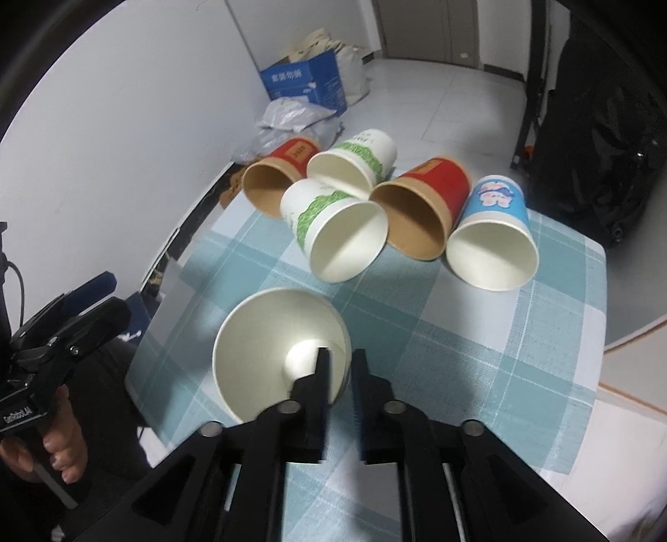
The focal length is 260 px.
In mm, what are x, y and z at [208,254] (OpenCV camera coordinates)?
(-151, -40, 265)

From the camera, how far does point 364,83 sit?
1.10m

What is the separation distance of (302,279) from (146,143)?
0.91 metres

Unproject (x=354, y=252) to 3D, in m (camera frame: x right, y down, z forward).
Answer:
(0.013, -0.031, 0.215)

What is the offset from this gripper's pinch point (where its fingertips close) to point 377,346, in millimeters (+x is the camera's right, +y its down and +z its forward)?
(27, 6, 56)

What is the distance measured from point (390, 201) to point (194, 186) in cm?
98.6

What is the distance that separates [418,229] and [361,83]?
1366mm

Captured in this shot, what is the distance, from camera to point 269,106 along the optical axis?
0.92 meters

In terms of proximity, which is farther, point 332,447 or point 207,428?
point 332,447

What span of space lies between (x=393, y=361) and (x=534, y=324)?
12.0 centimetres

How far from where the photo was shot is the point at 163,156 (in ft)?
2.27

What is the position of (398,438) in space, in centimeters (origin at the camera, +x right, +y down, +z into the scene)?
(1.8, 4.7, 7.0)

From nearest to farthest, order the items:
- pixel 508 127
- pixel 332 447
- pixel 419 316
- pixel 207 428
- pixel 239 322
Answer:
pixel 207 428 < pixel 239 322 < pixel 332 447 < pixel 419 316 < pixel 508 127

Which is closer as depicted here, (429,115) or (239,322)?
(239,322)

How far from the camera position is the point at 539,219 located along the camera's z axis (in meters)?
0.20

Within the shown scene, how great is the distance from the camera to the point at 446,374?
16.4 cm

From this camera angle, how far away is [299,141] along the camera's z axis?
0.784ft

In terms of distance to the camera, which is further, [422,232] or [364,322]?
[422,232]

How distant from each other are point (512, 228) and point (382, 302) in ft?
0.37

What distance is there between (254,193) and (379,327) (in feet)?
0.63

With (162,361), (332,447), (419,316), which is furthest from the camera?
(162,361)

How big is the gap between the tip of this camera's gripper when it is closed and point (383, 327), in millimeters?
70

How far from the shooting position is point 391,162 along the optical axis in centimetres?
23.3

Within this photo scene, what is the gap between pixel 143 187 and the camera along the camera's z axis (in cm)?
67.5

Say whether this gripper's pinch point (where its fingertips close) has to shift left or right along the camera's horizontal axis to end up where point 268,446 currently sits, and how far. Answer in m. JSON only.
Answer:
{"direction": "left", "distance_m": 0.021}

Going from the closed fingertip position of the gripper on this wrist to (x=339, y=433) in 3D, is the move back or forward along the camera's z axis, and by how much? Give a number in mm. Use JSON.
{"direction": "forward", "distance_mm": 32}

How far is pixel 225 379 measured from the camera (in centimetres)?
11.6
